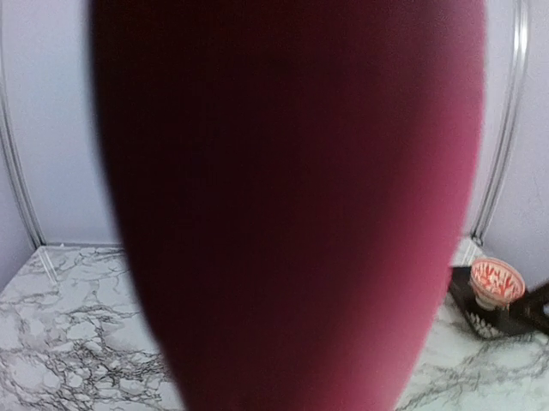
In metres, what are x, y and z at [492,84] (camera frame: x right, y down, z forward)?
(0.502, -0.300, 0.510)

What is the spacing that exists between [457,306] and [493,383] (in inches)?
5.96

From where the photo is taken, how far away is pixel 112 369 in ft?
1.029

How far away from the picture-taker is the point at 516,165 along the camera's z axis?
540mm

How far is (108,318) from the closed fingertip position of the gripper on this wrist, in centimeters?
42.8

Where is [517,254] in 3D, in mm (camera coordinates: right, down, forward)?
(581, 106, 538)

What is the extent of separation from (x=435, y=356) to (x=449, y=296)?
0.437 ft

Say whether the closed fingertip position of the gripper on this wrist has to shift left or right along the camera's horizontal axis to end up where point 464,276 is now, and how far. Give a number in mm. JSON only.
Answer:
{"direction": "right", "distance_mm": 334}

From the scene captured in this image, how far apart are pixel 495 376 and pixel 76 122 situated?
0.857 m

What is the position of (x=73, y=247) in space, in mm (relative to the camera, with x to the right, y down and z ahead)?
(-481, 85, 552)

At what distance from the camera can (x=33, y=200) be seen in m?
0.549

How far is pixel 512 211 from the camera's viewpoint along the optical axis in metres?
0.562

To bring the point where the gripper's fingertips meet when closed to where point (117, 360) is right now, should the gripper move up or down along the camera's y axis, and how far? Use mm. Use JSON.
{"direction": "down", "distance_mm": 158}

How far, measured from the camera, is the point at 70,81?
0.438m

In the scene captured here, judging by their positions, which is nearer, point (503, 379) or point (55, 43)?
point (503, 379)

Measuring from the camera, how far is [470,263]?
496 mm

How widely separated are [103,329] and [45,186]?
410 mm

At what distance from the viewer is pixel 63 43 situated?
39.6cm

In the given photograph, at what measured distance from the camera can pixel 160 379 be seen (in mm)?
311

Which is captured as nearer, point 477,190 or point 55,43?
point 55,43

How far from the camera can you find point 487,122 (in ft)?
1.828

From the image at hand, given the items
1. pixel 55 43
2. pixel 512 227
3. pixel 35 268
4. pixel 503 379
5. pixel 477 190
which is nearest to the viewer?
pixel 503 379

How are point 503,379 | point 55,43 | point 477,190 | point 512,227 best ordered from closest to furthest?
point 503,379 → point 55,43 → point 512,227 → point 477,190

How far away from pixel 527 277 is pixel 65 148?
1.089 meters

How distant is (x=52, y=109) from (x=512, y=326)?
3.148 feet

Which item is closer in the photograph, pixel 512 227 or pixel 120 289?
pixel 120 289

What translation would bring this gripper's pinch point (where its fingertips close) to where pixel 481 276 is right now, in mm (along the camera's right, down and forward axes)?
(337, 56, 304)
